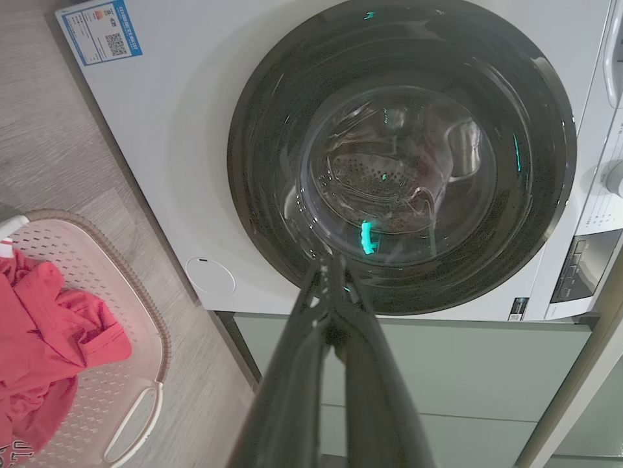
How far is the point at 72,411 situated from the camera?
439 millimetres

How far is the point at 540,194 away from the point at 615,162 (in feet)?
0.345

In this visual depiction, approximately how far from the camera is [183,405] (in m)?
0.744

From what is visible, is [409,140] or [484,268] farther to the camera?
[484,268]

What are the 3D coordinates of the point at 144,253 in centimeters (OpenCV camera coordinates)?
(-31.8, 3.8, 63.8)

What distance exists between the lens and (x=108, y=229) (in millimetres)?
565

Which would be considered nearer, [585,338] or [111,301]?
[111,301]

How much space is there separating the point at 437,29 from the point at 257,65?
0.212 meters

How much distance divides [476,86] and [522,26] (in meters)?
0.073

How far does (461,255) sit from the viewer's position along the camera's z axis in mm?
504

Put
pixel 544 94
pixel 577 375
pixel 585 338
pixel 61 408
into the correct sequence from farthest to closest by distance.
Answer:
pixel 577 375 → pixel 585 338 → pixel 61 408 → pixel 544 94

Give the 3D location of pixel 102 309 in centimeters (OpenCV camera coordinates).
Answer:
(-28.2, 10.2, 45.4)

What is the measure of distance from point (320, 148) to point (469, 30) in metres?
0.242

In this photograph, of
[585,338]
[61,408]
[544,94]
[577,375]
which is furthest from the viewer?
[577,375]

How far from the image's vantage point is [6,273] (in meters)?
0.386

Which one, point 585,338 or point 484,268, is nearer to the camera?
point 484,268

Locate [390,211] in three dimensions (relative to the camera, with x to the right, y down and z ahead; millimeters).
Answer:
(134, -38, 526)

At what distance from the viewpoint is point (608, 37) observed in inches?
11.69

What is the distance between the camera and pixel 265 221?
526mm

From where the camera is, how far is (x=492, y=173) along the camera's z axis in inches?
16.87

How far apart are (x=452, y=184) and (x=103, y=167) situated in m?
0.569

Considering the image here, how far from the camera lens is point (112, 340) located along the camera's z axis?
1.495 feet

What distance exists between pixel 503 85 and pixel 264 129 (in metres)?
0.300
